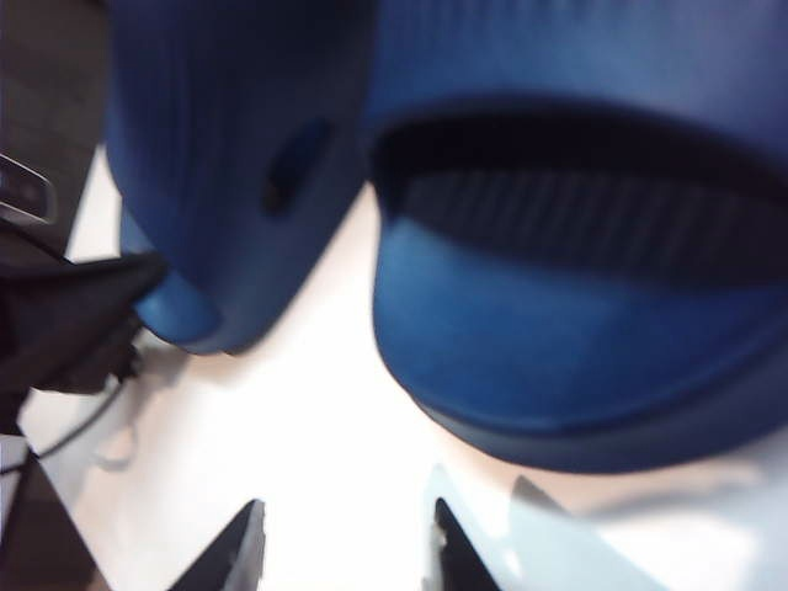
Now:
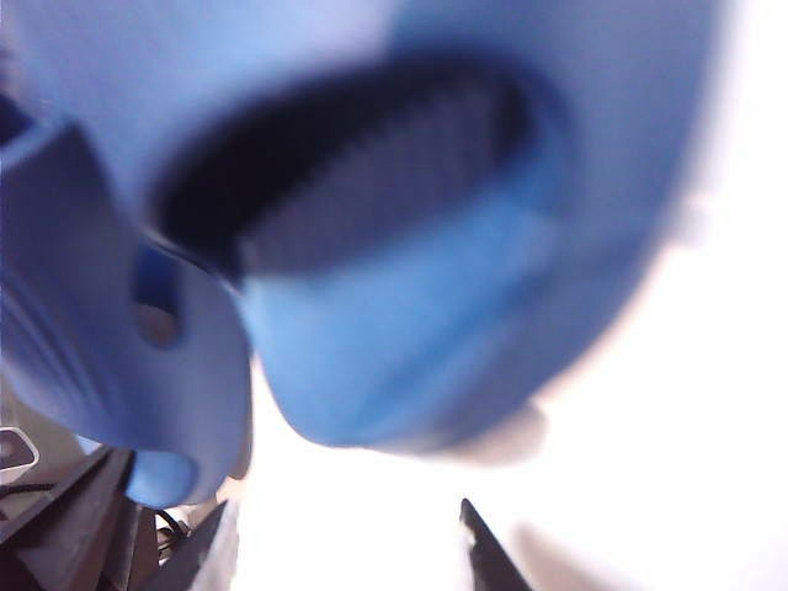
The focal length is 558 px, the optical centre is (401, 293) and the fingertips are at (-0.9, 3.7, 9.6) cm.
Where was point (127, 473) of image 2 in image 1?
[146, 290]
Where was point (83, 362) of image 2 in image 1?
[188, 173]
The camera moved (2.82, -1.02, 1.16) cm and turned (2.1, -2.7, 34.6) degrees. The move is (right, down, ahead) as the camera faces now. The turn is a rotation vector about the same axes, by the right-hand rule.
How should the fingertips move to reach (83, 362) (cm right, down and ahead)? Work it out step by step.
In image 1: (188, 173)
Lens distortion: small
With the camera's turn undone = (188, 173) rotated by (-2.1, 2.7, -34.6) degrees = (193, 326)
Disparity in x = 193 − 83 = 110 px
Pixels from centre = 193 − 401 = -208 px
Depth = (focal length × move right − pixels from centre × move ahead) ÷ disparity = (558 × 2.82 − (-208) × 1.16) ÷ 110 = (1573.56 − (-241.28)) ÷ 110 = 1814.84 ÷ 110 = 16.5 cm
Right of the camera = (x − centre x) × depth ÷ focal length = (83 − 401) × 16.5 ÷ 558 = -9.4 cm
Down from the camera = (y − centre y) × depth ÷ focal length = (362 − 293) × 16.5 ÷ 558 = 2.0 cm
Offset = (right, down, depth) − fingertips = (-9.4, 2.0, 16.5) − (-0.9, 3.7, 9.6) = (-8.5, -1.7, 6.9) cm
If I closed now, would that point be between the fingertips? no
